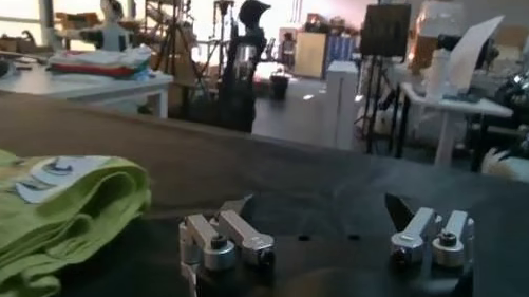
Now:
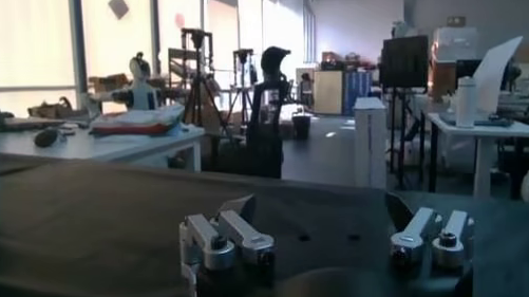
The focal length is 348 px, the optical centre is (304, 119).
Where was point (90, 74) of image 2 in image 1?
[57, 9]
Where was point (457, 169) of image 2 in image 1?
[425, 141]
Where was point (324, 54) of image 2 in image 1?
[310, 15]
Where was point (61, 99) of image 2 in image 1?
[24, 33]
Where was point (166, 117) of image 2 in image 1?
[131, 61]
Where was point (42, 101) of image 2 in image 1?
[2, 33]
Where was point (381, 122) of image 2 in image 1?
[353, 86]
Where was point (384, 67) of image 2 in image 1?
[365, 33]
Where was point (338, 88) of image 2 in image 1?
[320, 51]
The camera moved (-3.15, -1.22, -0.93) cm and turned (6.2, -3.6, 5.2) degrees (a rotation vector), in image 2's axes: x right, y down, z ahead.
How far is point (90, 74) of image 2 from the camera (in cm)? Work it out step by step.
Same point in image 1: (57, 9)
Lens distortion: small
Without the rotation = (57, 9) rotated by (-6.2, 3.6, -5.2) degrees = (87, 73)
Disparity in x = 87 - 90 = -3 px, too small to triangulate
Estimated depth: about 423.7 cm
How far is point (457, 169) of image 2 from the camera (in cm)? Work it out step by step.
Same point in image 1: (425, 141)
Lens distortion: small
Without the rotation = (425, 141) rotated by (-6.2, 3.6, -5.2) degrees = (455, 168)
Disparity in x = 455 - 457 = -2 px, too small to triangulate
Estimated depth: about 362.6 cm
